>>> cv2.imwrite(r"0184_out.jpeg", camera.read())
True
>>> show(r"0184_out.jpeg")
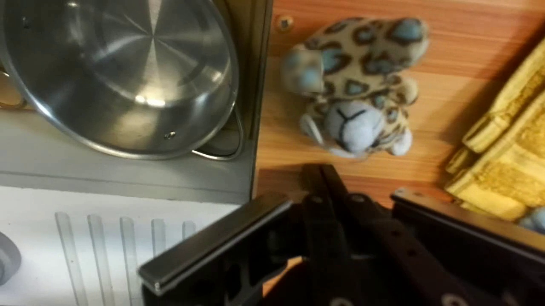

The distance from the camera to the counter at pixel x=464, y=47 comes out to 5.5 in.
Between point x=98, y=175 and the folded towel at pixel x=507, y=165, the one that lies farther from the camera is point x=98, y=175.
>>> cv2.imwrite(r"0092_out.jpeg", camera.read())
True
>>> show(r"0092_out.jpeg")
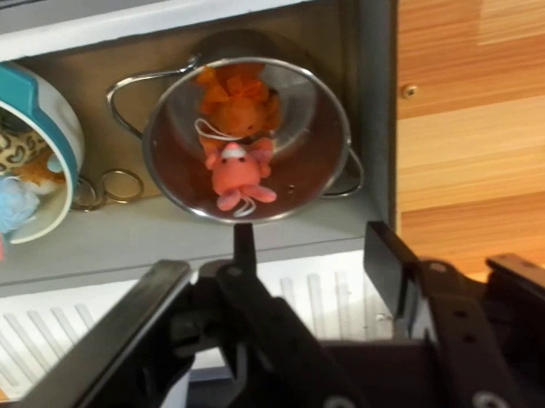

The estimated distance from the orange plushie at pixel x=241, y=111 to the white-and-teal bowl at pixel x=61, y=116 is 4.9 in.
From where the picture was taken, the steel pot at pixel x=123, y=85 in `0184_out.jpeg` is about 8.9 in away.
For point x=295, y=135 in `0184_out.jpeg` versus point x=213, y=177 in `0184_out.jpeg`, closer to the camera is point x=295, y=135 in `0184_out.jpeg`.
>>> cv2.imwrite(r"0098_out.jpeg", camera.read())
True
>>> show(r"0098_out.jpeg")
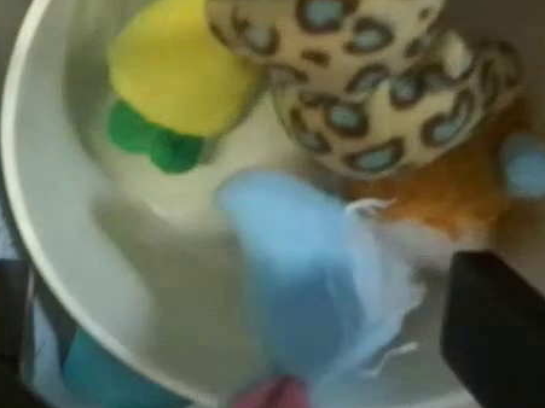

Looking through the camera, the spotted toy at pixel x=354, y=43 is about 6.3 in away.
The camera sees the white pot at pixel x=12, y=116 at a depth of 6.7 in.
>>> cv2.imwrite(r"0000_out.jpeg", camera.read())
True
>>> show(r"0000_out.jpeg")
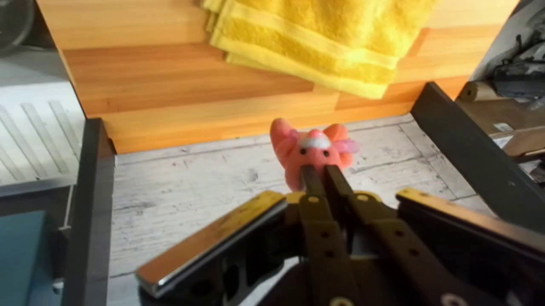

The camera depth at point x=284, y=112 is 12.3 in.
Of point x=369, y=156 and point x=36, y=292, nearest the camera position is point x=36, y=292.
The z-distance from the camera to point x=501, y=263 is 3.7 in.
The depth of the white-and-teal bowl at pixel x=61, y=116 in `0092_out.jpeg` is 10.8 in.
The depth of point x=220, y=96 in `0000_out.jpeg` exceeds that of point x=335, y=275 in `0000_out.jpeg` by 7.8 in.
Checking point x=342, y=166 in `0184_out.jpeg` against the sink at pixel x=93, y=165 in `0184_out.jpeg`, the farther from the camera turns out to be the sink at pixel x=93, y=165 in `0184_out.jpeg`.
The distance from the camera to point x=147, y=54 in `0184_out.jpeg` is 8.7 in.
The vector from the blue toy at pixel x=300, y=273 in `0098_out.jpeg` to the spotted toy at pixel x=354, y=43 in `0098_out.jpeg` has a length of 2.1 in.
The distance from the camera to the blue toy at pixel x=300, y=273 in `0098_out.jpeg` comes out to 7.5 in.
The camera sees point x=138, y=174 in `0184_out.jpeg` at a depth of 7.6 in.
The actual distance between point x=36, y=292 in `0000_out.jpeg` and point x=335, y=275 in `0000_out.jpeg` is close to 10.0 in.
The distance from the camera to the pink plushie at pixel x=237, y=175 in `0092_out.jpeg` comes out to 11.5 in.
